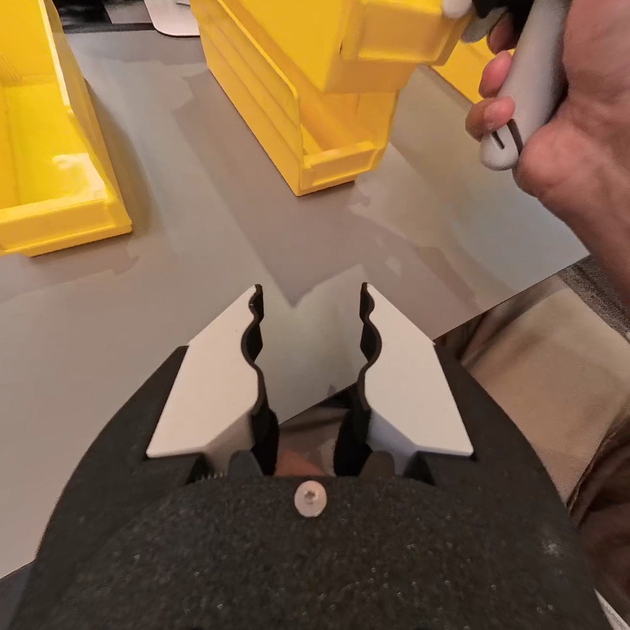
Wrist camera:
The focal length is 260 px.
Query: Work out how far the point at x=104, y=307 is from the camera's viewpoint. Use cm. Roughly is fine.
Result: The depth at the point at x=104, y=307 is 21cm.
Query: Give me the depth of the point at x=451, y=199. Use cm. Roughly is fine.
Result: The distance from the camera to the point at x=451, y=199 is 32cm.
Query: Tell me the distance from the viewpoint to the single yellow bin located at x=51, y=153. Use cm. Roughly is fine.
Result: The single yellow bin located at x=51, y=153 is at a depth of 27cm.
Query: Estimate depth: the point at x=345, y=120. Use cm. Roughly is fine.
Result: Looking through the camera, the point at x=345, y=120 is about 29cm away.
Query: How far back from the lens is the point at x=281, y=255? Use cm. Roughly is fine.
Result: The point at x=281, y=255 has a depth from the camera of 25cm.
Query: Could you estimate how far the point at x=348, y=514 is from the camera? Use cm. Roughly is fine.
Result: Looking through the camera, the point at x=348, y=514 is about 5cm away.
Query: Depth estimate for the point at x=24, y=130, please. Use cm. Roughly is fine.
Result: The camera sees the point at x=24, y=130 at a depth of 28cm.
